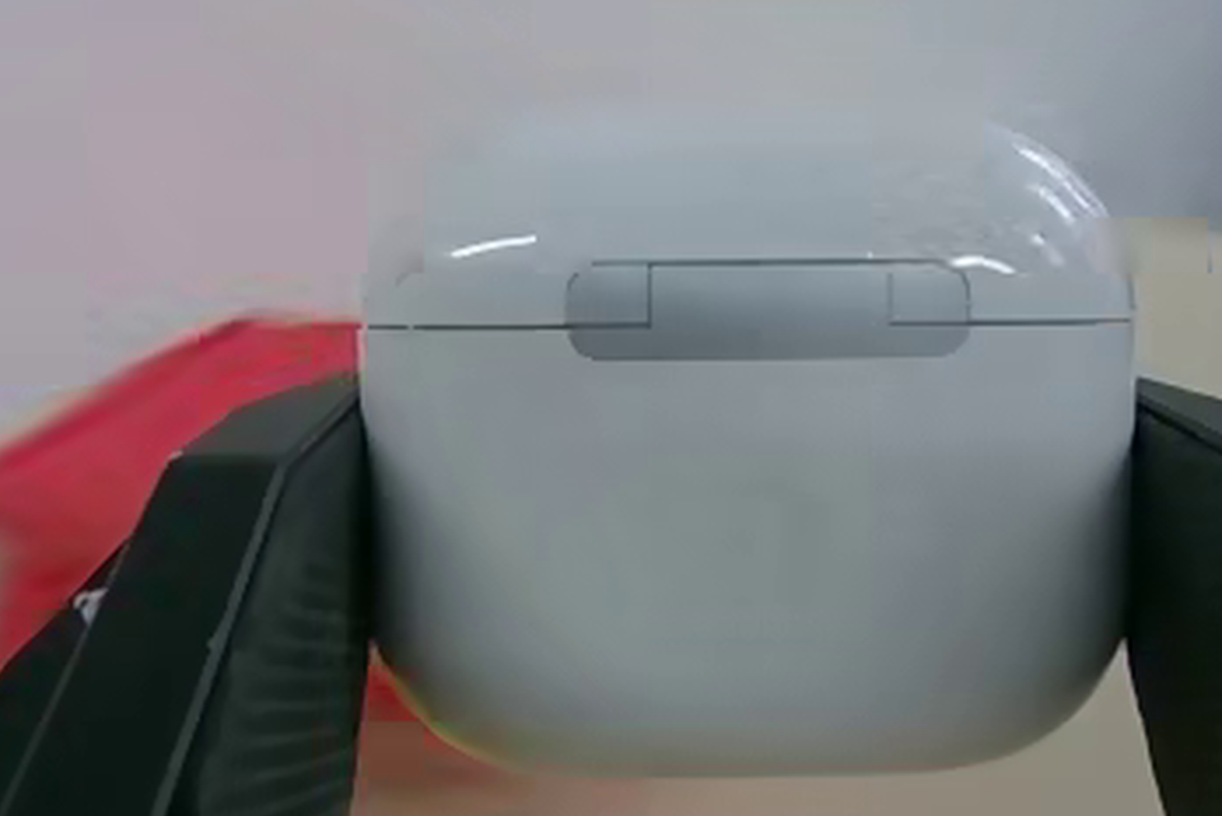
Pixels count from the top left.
The physical width of the white case comes out to 4.9cm.
